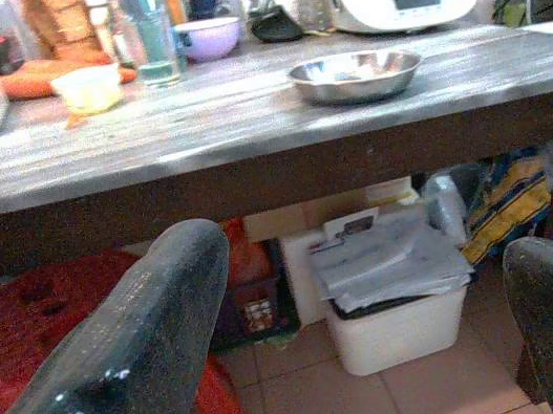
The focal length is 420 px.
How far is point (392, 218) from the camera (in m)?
1.048
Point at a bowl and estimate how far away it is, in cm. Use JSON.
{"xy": [371, 83], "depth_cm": 42.5}
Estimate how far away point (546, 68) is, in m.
0.488
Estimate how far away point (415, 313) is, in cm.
93.8
